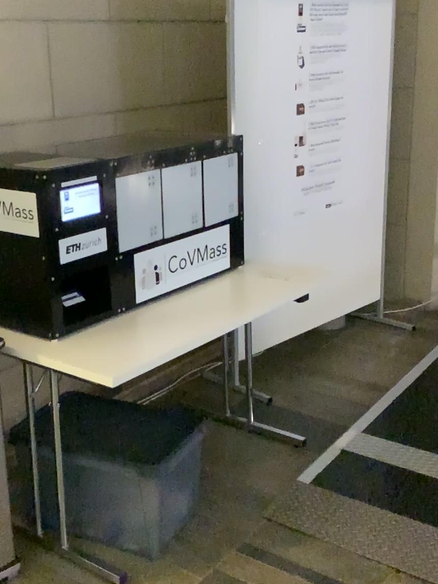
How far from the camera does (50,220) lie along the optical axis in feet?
7.78

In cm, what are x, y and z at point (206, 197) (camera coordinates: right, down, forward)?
(-5, -35, 295)

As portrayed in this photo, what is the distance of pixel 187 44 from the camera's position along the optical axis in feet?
13.5

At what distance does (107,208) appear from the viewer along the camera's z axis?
8.31 feet

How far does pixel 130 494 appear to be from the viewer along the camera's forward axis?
2.54 m

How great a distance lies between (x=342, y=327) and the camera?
14.7ft

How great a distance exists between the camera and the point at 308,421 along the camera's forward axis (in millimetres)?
3433

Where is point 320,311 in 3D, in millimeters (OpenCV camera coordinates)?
(533, 102, 4308)

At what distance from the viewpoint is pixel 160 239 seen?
9.09ft

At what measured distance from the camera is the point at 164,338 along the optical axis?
2.42 meters

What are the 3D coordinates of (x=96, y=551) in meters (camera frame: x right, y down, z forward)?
(-0.39, 0.83, 2.60)

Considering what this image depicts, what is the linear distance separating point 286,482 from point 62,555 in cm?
85

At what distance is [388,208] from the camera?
15.1 ft

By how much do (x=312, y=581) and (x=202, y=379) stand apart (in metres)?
1.48
